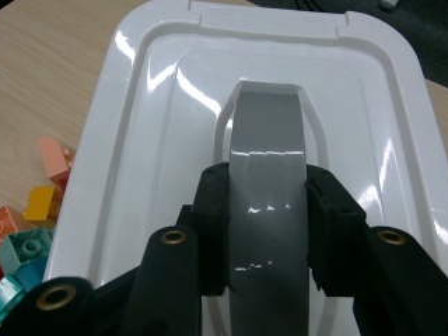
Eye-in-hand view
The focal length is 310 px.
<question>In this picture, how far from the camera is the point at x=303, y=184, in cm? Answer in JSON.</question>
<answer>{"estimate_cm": 9.0}</answer>
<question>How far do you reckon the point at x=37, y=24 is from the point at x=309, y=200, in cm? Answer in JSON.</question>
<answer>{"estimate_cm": 47.4}</answer>
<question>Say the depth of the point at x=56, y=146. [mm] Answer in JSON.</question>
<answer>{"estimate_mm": 299}</answer>
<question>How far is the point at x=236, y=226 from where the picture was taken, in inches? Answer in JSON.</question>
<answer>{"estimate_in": 3.5}</answer>
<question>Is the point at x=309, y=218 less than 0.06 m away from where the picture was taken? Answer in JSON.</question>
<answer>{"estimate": false}</answer>
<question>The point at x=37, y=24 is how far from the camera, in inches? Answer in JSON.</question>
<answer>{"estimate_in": 16.4}</answer>
